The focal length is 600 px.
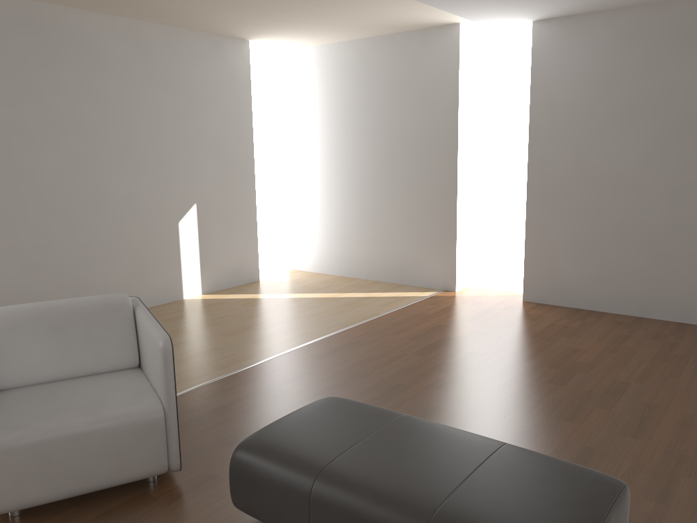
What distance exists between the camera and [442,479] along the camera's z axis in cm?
197

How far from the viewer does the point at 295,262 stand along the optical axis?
7424 mm

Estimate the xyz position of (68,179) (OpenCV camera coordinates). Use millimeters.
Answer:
(-2304, -675, 4966)

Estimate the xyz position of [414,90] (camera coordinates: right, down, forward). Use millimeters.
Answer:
(667, -1715, 6071)

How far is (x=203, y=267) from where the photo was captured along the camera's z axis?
6.17 metres

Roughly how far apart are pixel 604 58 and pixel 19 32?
15.1 ft

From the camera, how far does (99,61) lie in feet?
16.7

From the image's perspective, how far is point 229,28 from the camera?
5.74 m

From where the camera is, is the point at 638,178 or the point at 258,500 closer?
the point at 258,500

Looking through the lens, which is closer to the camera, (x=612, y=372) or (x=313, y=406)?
(x=313, y=406)

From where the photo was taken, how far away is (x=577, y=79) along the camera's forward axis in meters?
5.12

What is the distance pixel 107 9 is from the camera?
4.93 meters

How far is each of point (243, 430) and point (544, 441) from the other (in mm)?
1512

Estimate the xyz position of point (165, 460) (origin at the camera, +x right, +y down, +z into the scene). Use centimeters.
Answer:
(-78, 84, 256)

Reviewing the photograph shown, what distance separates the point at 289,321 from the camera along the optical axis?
202 inches

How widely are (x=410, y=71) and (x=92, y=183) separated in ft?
10.5

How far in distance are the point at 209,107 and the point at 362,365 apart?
132 inches

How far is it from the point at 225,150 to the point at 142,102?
104 centimetres

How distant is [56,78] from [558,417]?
4430mm

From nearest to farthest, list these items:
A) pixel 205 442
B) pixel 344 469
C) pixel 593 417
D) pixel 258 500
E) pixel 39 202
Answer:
pixel 344 469 < pixel 258 500 < pixel 205 442 < pixel 593 417 < pixel 39 202

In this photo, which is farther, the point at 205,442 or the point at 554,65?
the point at 554,65

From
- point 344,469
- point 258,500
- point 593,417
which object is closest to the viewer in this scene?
point 344,469

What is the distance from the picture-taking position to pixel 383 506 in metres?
1.88
